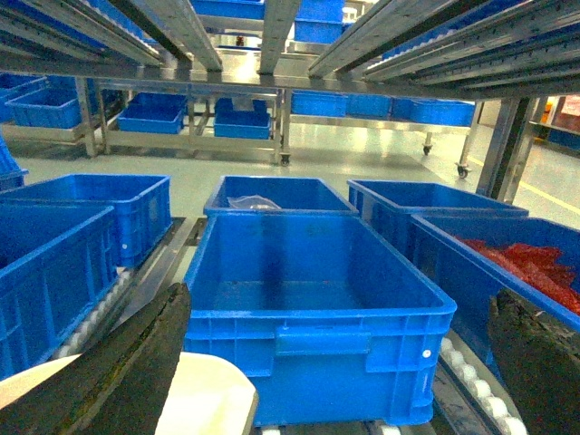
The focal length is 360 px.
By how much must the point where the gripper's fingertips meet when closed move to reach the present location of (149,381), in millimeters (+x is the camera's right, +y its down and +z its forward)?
(-41, 11, -22)

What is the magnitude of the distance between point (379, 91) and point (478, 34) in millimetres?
352

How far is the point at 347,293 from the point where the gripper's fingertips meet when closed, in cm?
72.2

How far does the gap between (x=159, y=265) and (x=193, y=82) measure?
0.44 meters

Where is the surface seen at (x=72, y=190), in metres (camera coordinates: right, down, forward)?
(-0.635, -0.098, 1.040)

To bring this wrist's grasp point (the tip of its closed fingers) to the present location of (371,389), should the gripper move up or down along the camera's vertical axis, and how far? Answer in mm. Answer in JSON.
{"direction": "down", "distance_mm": 175}

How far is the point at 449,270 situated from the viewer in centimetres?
68.2

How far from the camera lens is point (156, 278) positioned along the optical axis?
81.7cm

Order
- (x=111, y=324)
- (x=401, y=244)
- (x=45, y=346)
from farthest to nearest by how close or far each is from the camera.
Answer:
(x=401, y=244), (x=111, y=324), (x=45, y=346)

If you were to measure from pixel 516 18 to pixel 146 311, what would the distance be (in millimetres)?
572

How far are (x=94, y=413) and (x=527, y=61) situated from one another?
79.3cm

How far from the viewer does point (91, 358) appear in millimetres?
71

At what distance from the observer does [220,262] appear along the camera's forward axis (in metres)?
0.81

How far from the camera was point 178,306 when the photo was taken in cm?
9.3

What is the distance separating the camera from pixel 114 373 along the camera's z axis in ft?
0.23

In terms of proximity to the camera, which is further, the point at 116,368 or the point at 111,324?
the point at 111,324

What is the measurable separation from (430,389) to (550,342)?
42.9 cm

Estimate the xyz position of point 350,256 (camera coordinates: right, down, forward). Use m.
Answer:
(0.124, 0.070, 0.825)

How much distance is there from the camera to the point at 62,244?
579 mm

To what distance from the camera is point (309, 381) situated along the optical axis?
422 millimetres

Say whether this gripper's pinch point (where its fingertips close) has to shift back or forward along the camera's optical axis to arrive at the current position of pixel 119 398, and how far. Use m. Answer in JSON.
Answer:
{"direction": "back", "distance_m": 0.033}

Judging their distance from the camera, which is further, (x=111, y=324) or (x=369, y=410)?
(x=111, y=324)

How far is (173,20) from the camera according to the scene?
1.732 feet

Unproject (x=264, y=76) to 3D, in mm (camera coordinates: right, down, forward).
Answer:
(-74, -352, 863)

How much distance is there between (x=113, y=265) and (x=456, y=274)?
2.322 ft

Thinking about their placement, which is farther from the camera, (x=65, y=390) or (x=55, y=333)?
(x=55, y=333)

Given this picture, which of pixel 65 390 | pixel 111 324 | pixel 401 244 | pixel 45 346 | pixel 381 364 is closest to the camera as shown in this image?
pixel 65 390
